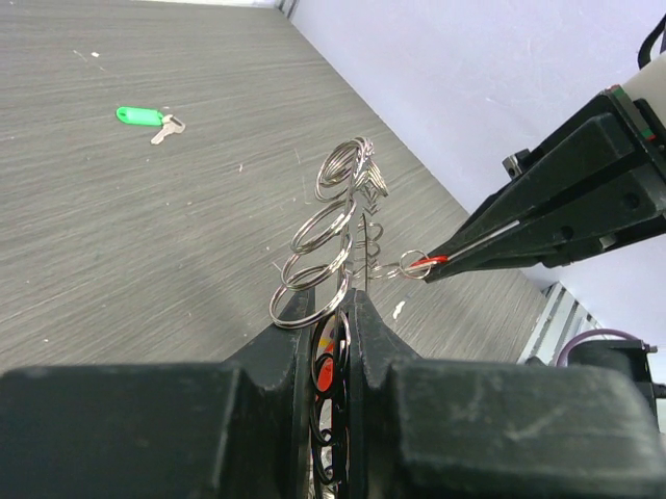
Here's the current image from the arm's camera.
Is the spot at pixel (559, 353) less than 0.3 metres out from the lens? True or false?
false
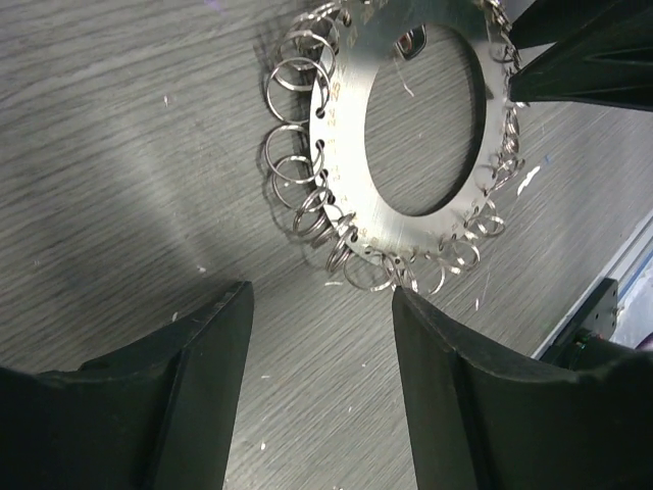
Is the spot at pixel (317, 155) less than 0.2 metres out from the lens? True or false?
true
